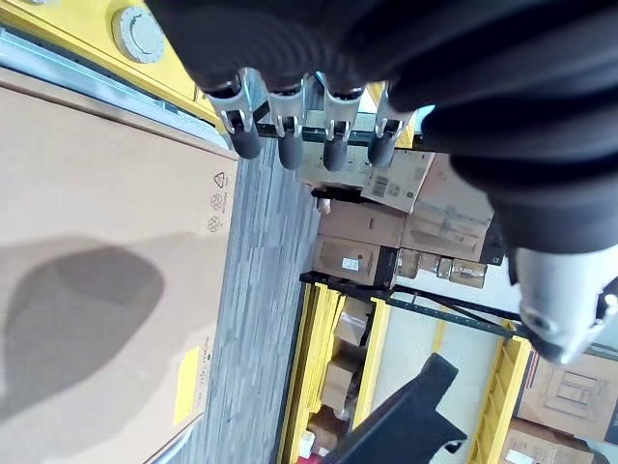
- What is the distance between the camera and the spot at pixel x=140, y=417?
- 0.36 m
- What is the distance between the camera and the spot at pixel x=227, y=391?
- 1.46 m
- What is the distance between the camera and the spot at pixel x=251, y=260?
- 1.39 m
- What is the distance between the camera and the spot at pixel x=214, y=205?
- 0.40 m
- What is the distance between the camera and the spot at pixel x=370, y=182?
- 1.37 m
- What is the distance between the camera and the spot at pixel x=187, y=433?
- 0.44 m
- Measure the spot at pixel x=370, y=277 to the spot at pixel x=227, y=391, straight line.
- 0.98 m
